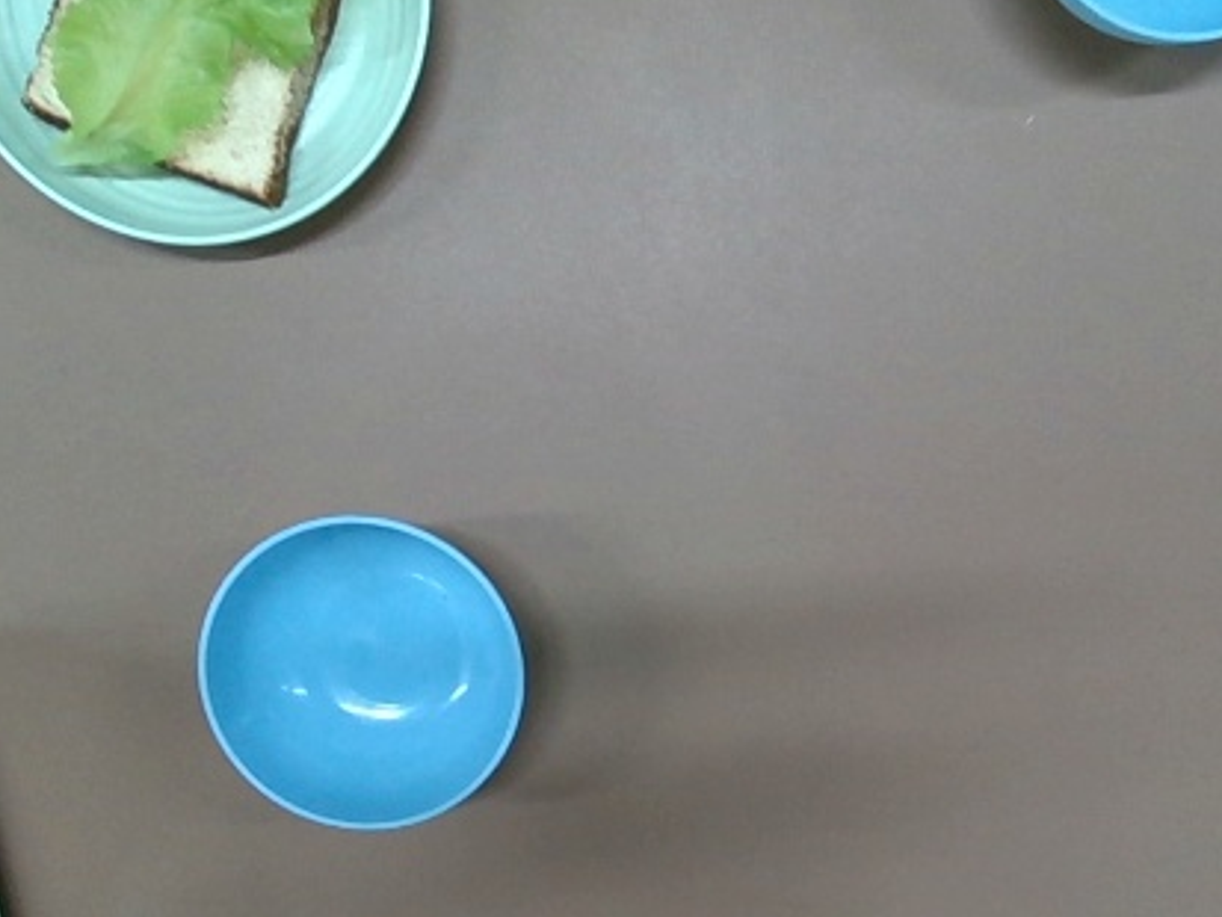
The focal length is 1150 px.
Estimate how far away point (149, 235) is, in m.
0.469
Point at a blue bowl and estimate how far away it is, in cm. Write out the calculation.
Location: (359, 649)
Endpoints: (199, 672), (522, 672)
Apparent size = 522 - 199 = 323 px
Real size ≈ 13.3 cm
Distance from the camera = focal length · real size / apparent size = 1150 · 13.3 / 323 = 47.4 cm
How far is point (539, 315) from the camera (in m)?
0.496
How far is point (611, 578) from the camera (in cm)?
51.9
